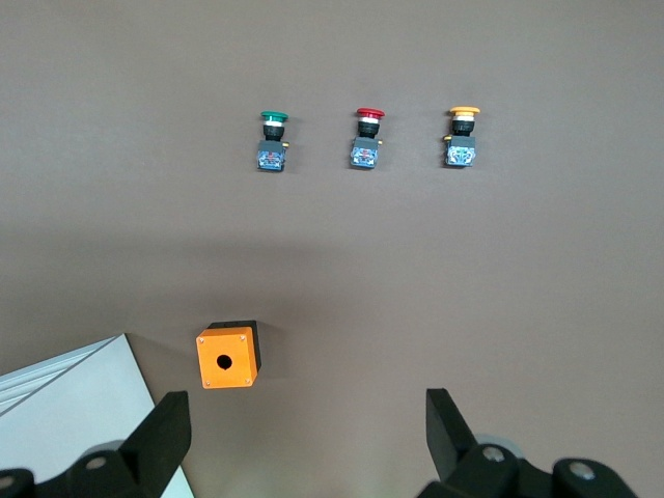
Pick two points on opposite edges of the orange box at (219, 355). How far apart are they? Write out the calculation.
Actual span ~ 8.6 cm
Opposite edges: (198, 358), (259, 351)
Span in pixels = sqrt((259 - 198)**2 + (358 - 351)**2) = 61 px
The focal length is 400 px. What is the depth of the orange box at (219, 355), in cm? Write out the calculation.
Depth = focal length * actual span / span in pixels = 400 * 8.6 / 61 = 56.4 cm
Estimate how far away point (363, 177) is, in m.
0.578
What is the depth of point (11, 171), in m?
0.596
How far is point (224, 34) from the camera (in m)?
0.554
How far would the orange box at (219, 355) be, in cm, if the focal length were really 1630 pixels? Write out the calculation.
Depth = focal length * actual span / span in pixels = 1630 * 8.6 / 61 = 229.8 cm
